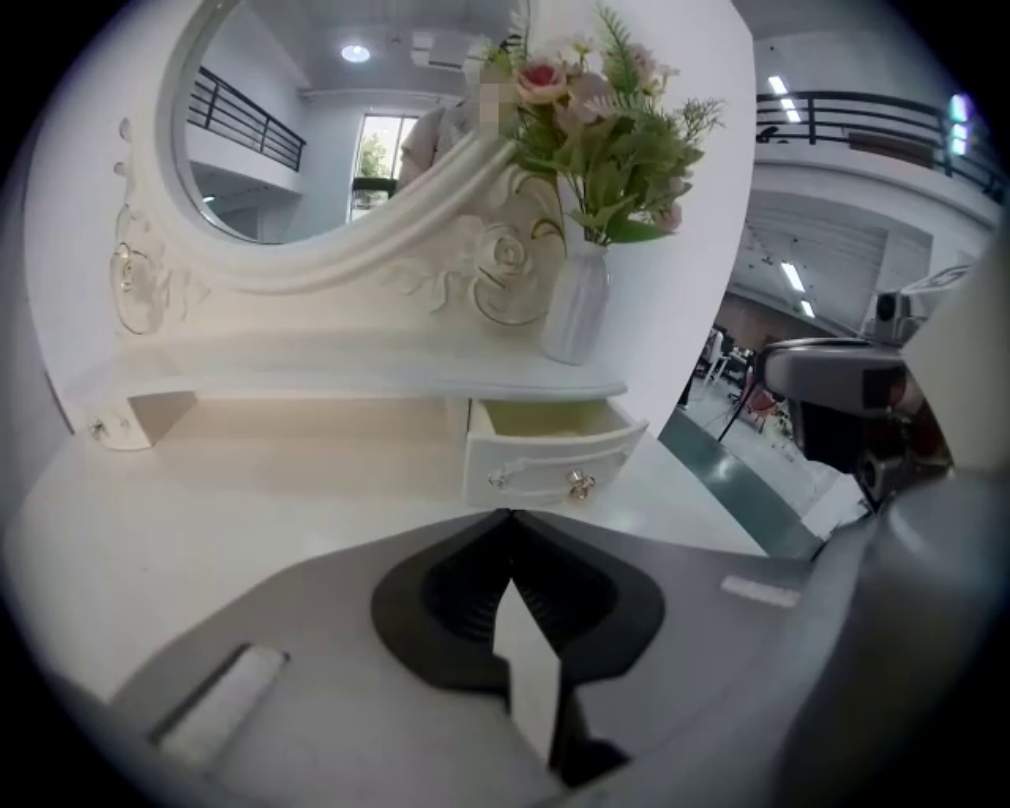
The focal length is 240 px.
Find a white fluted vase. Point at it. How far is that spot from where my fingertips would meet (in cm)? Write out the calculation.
Where the fingertips would meet: at (526, 508), depth: about 11.0 cm
White fluted vase: at (576, 310), depth: about 22.4 cm
Ahead = object depth - fingertip depth = 22.4 - 11.0 = 11.4 cm
Right of the fingertips: about 5.8 cm
Down from the fingertips: about -14.2 cm
Straight-line distance = sqrt(ahead^2 + right^2 + down^2) = sqrt(11.4^2 + 5.8^2 + (-14.2)^2) = 19.1 cm
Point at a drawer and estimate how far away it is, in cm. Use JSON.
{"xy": [531, 453], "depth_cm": 16.5}
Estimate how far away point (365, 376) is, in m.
0.16
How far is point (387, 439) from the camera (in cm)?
22.4
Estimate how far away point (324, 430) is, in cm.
21.2
